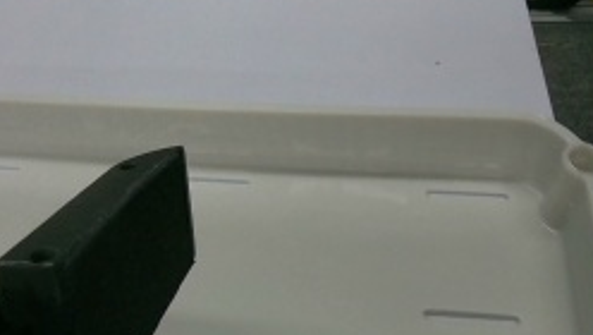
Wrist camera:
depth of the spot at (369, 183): 23 cm
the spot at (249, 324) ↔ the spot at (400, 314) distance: 6 cm
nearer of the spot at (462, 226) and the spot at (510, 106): the spot at (462, 226)
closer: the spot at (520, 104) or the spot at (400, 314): the spot at (400, 314)
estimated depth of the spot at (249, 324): 20 cm
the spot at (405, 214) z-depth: 22 cm
